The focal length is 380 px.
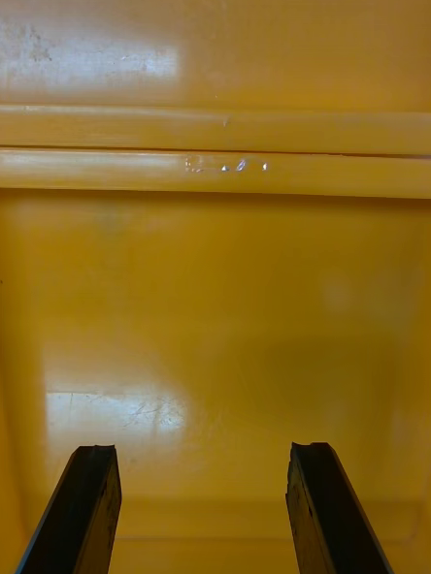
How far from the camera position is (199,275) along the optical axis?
22.6 centimetres

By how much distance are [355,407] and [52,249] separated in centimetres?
21.9

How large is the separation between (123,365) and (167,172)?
14.2 cm

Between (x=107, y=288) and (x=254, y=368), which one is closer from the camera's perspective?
(x=107, y=288)

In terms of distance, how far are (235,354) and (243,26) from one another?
0.596 ft

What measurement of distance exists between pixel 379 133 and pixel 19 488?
1.039 feet

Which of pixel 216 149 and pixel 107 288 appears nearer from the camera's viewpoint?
pixel 216 149

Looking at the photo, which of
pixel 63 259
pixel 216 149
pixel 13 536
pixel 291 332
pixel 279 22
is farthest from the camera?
pixel 13 536

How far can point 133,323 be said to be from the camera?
23.4 cm

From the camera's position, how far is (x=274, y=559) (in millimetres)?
288

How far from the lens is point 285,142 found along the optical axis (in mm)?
142

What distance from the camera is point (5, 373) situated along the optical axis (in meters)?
0.243

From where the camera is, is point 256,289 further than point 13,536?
No

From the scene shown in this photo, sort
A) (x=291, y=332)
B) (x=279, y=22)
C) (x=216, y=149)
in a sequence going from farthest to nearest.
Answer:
(x=291, y=332), (x=279, y=22), (x=216, y=149)

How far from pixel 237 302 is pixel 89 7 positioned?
0.172m

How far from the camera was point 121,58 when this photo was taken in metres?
0.187

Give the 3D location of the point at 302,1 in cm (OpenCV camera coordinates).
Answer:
(4.2, -13.9, 18.1)

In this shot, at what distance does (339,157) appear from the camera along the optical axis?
0.145 metres

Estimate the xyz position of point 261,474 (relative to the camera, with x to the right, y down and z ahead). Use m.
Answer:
(0.033, 0.135, 0.276)

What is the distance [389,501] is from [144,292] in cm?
24.1

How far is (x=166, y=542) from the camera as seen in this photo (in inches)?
11.52

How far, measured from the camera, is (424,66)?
7.55 inches

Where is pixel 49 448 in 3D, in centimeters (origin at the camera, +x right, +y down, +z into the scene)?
(-11.6, 11.3, 26.4)
